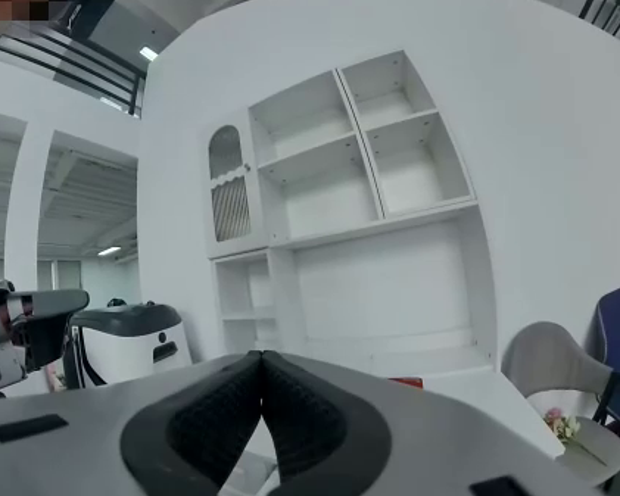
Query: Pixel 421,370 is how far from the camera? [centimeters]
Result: 70cm
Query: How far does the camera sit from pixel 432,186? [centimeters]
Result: 88cm
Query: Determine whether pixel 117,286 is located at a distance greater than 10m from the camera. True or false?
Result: false
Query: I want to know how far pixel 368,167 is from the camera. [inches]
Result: 28in
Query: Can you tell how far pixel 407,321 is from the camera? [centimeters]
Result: 88cm
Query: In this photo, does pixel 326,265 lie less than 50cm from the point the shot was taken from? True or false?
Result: false
